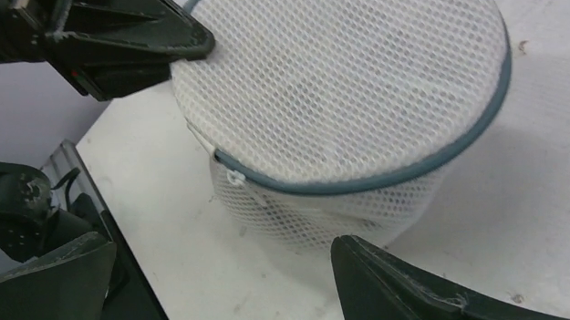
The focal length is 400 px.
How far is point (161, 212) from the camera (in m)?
0.456
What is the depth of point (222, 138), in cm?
17.9
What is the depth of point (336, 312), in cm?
27.9
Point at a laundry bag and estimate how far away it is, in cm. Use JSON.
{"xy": [343, 93], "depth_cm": 17.6}
